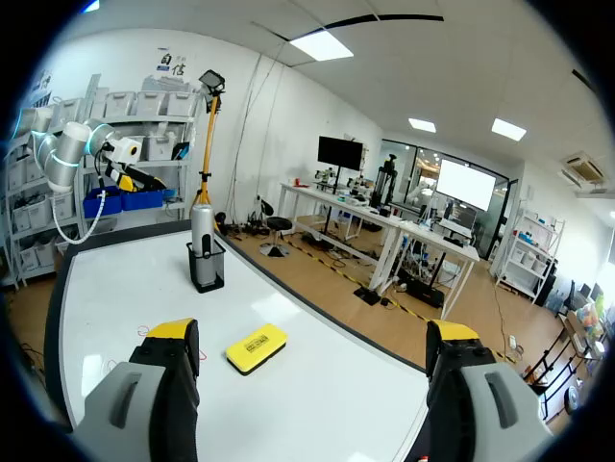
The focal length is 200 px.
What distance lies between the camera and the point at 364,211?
6.106 feet

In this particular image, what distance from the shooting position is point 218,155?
88.25 inches

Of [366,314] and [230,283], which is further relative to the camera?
[366,314]

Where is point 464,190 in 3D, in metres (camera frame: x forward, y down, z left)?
(1.539, -0.445, -1.487)

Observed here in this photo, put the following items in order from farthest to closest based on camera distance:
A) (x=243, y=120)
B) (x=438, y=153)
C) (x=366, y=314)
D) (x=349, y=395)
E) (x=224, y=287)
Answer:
(x=438, y=153), (x=243, y=120), (x=366, y=314), (x=224, y=287), (x=349, y=395)

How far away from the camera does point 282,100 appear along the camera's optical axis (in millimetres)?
2583

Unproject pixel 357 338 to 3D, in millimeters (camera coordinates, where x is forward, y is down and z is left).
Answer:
(378, 214, -95)

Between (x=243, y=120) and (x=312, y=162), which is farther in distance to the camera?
(x=312, y=162)

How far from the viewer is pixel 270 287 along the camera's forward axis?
493mm

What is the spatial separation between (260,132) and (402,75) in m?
2.19

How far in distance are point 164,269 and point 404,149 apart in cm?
616.1

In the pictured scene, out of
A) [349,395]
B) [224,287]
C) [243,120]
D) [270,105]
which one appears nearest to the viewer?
[349,395]

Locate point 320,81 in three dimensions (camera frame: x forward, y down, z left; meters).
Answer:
(2.800, -2.697, -0.138)

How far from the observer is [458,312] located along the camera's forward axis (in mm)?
1781

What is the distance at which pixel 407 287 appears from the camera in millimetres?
2087

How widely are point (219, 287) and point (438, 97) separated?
3532 millimetres

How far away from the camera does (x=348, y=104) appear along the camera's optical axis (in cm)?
373.4

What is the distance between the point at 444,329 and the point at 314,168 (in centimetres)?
387.4

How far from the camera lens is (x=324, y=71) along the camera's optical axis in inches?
94.27

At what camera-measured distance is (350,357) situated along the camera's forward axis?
32.7 centimetres

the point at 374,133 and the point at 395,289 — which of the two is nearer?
the point at 395,289

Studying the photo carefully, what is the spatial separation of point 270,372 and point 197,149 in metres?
2.51

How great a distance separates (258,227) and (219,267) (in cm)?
253.3
